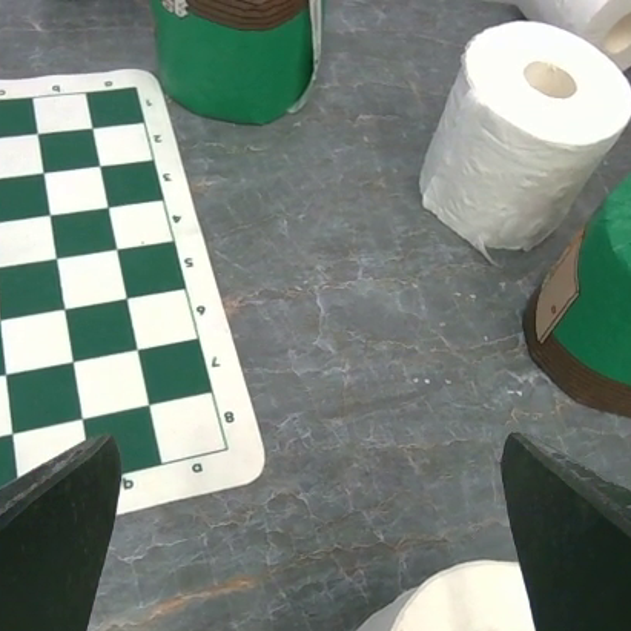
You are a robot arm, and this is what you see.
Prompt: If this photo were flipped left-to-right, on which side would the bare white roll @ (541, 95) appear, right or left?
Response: Left

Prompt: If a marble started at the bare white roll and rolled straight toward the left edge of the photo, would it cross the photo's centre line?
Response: Yes

